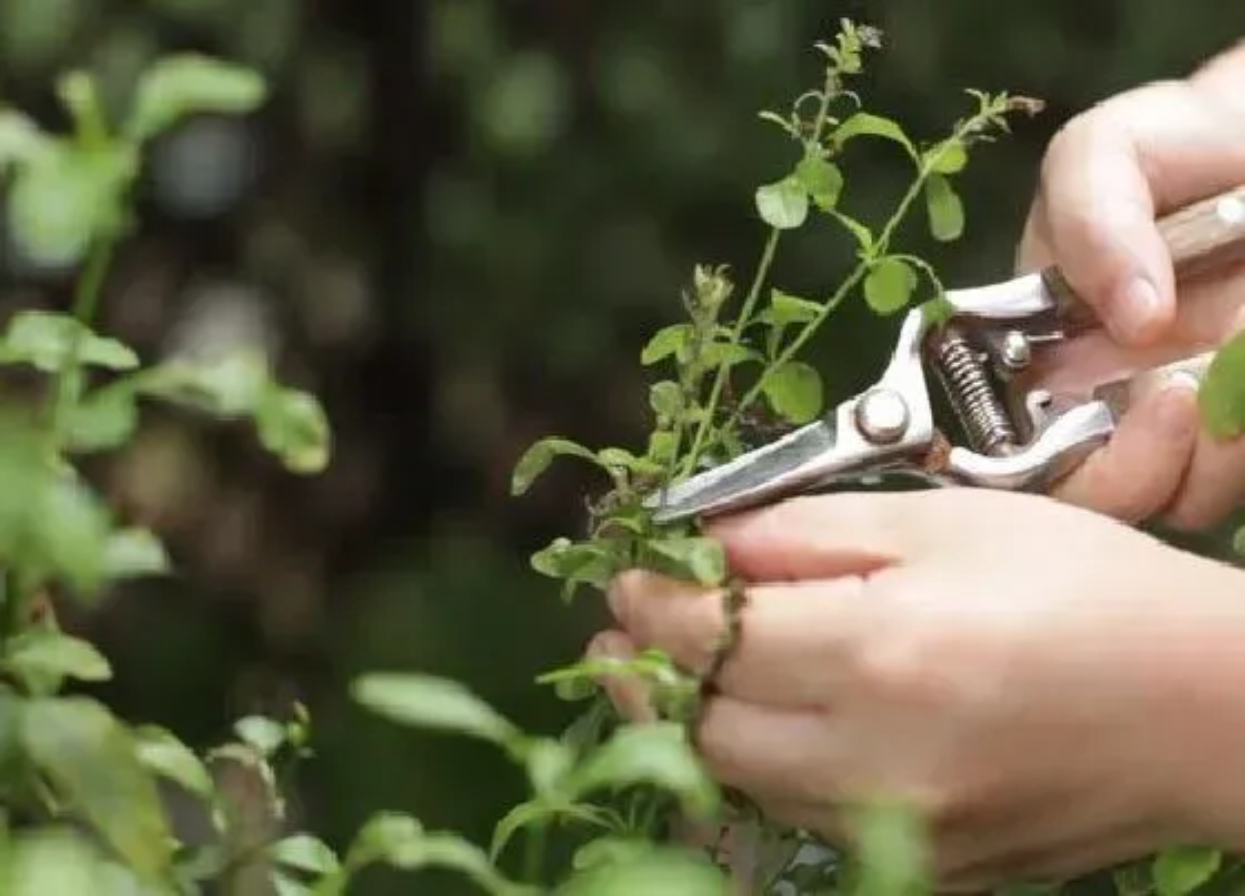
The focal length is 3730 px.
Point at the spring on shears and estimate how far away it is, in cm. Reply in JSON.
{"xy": [972, 394], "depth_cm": 78.6}
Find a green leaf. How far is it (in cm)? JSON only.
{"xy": [98, 790], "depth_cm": 55.5}
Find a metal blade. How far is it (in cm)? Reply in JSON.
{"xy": [752, 476], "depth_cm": 73.5}
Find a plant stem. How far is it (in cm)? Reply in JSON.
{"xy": [754, 290], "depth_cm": 71.2}
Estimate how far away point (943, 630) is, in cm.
70.8
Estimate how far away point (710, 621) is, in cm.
72.3
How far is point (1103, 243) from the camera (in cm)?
82.4
